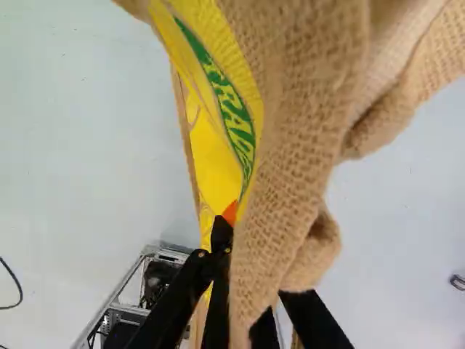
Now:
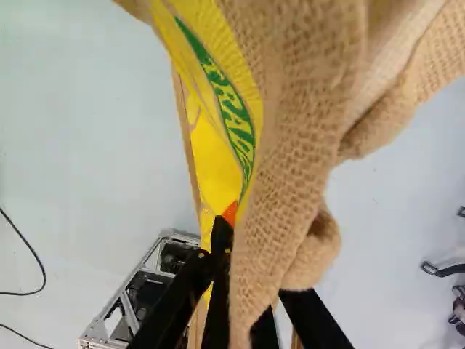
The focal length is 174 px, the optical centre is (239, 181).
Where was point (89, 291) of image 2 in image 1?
[69, 308]
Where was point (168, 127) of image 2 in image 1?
[148, 116]
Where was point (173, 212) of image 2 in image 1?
[160, 222]
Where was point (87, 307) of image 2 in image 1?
[69, 324]
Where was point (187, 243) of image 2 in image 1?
[176, 261]
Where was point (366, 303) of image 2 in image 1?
[385, 321]
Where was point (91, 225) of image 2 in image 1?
[63, 236]
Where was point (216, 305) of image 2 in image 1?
on the gripper
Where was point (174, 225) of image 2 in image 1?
[162, 237]
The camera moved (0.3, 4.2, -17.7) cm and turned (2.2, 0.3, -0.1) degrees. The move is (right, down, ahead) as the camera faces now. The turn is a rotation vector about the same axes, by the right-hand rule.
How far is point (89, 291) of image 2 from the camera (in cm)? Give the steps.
In image 1: (69, 308)
Lens distortion: too large to triangulate
Estimated depth ≈ 105.8 cm
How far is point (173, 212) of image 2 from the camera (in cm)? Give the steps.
In image 1: (160, 222)
Lens distortion: small
Corrected for the turn = (160, 222) rotated by (-2.2, -0.3, 0.1) degrees = (158, 229)
Disparity in y = 229 - 212 = 17 px
Pixels from centre = 229 - 181 = 48 px
Depth = (focal length * move down - pixels from centre * move ahead) / disparity = (174 * 4.2 - 48 * (-17.7)) / 17 = (730.8 - (-849.6)) / 17 = 1580.4 / 17 = 93.0 cm
